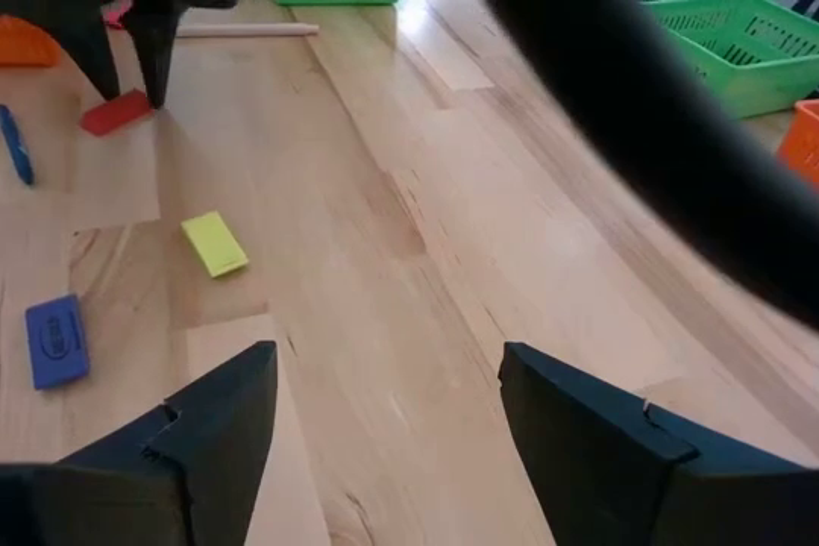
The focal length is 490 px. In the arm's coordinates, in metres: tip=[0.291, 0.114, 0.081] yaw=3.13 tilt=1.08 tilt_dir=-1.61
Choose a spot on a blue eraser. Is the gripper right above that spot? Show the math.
Blue eraser: pixel (53, 323)
Spot straight below the gripper: (362, 502)
Gap right in the picture ~ -0.138 m
Gap up in the picture ~ 0.070 m
Picture right, in the arm's axes = (cos(yaw), sin(yaw)) = (cos(3.13), sin(3.13)) = (-1.000, 0.012)
Picture up, in the arm's axes = (-sin(yaw), cos(yaw)) = (-0.012, -1.000)
Move = gap right * picture right + gap up * picture up = -0.138 * (-1.000, 0.012) + 0.070 * (-0.012, -1.000) = (0.137, -0.072) m
Target = tip + move = (0.291, 0.114) + (0.137, -0.072) = (0.428, 0.042) m
Length of the move = sqrt(0.137**2 + (-0.072)**2) = 0.155 m
Lined up (within 0.02 m)? 0.155 >= 0.02, so no
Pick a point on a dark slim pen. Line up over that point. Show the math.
Dark slim pen: pixel (9, 129)
Spot straight below the gripper: (362, 502)
Gap right in the picture ~ -0.222 m
Gap up in the picture ~ 0.216 m
Picture right, in the arm's axes = (cos(yaw), sin(yaw)) = (cos(3.13), sin(3.13)) = (-1.000, 0.012)
Picture up, in the arm's axes = (-sin(yaw), cos(yaw)) = (-0.012, -1.000)
Move = gap right * picture right + gap up * picture up = -0.222 * (-1.000, 0.012) + 0.216 * (-0.012, -1.000) = (0.219, -0.219) m
Target = tip + move = (0.291, 0.114) + (0.219, -0.219) = (0.510, -0.105) m
Length of the move = sqrt(0.219**2 + (-0.219)**2) = 0.310 m
Already lined up (within 0.02 m)? 0.310 >= 0.02, so no
